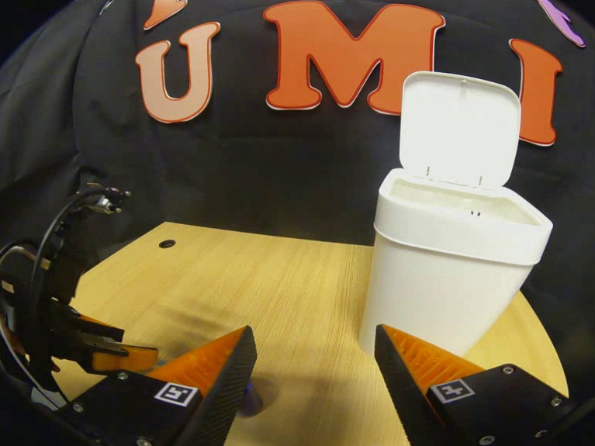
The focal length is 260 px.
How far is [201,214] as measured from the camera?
64.9cm

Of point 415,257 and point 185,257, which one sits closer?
point 415,257

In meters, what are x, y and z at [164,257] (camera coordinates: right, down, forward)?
(-0.326, 0.094, 0.546)

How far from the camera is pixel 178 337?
328mm

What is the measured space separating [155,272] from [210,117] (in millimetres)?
405

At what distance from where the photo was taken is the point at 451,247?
18.1 centimetres

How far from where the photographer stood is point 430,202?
0.329 meters

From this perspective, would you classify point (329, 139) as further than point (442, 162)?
Yes

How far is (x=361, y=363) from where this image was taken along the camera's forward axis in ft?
0.950

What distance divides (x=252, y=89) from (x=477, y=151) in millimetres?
416

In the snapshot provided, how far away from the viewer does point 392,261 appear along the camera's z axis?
0.722 ft

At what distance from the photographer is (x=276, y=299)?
1.400ft

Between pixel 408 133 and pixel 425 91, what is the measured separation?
79 millimetres

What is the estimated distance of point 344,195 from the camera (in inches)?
20.33

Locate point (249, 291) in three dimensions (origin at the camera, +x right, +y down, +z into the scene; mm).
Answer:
(-91, 145, 448)

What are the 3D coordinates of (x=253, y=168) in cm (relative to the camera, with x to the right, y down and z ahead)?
(-9.8, -13.5, 53.0)

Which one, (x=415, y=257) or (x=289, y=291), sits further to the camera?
(x=289, y=291)

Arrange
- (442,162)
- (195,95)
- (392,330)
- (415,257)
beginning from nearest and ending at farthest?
1. (392,330)
2. (415,257)
3. (442,162)
4. (195,95)

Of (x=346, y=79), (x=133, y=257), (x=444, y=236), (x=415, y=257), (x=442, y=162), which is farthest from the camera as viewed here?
(x=133, y=257)

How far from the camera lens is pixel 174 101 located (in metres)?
0.462

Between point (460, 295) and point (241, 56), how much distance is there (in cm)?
55.5

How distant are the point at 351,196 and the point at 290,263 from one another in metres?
0.208

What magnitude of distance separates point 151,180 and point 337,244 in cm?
54.6
